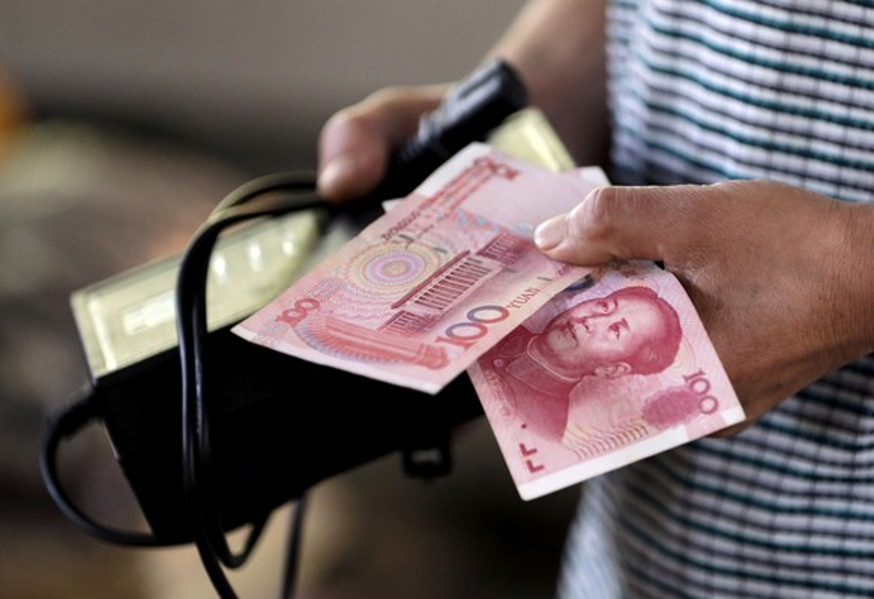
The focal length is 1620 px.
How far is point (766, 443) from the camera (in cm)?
62.9
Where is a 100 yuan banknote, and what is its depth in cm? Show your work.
Location: (431, 275)
Edges: (278, 350), (602, 179)
Span in pixels = √((602 − 278)² + (350 − 179)²) = 366 px
True span ≈ 12.7 cm
Depth = focal length × true span / span in pixels = 1620 × 12.7 / 366 = 56.2 cm
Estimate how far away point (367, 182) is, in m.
0.65
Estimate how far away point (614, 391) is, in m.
0.53
